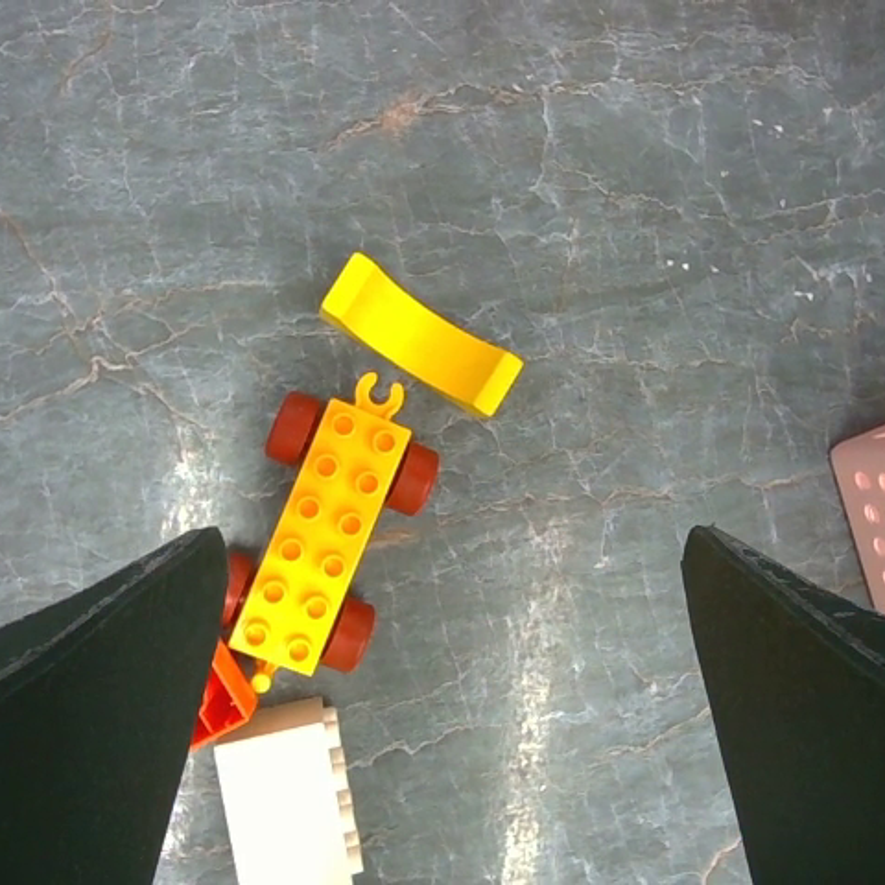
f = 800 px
In a coordinate system for this image where y increases upward, would the white brick seen at (286, 802) get a lower y value than the yellow wheeled brick seen at (336, 519)?
Answer:
yes
Which side of the yellow wheeled brick seen at (336, 519) do I put my fingers on to slide it farther from the gripper, left or right, in the camera view?
Answer:
right
